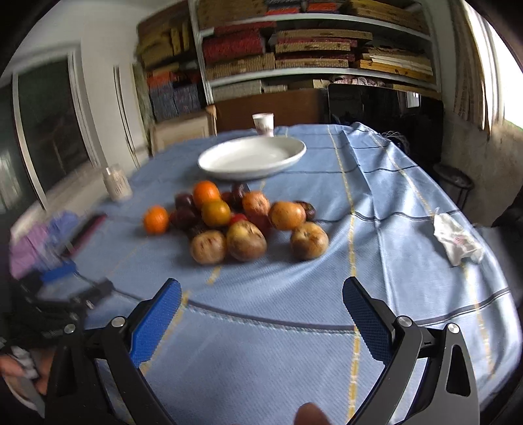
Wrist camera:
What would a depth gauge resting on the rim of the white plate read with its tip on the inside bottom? 32 mm
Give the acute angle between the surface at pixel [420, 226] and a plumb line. 90 degrees
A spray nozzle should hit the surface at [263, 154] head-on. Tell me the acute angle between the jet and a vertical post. 3 degrees
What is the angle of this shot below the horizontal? 34 degrees
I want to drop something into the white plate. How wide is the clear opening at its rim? 246 mm
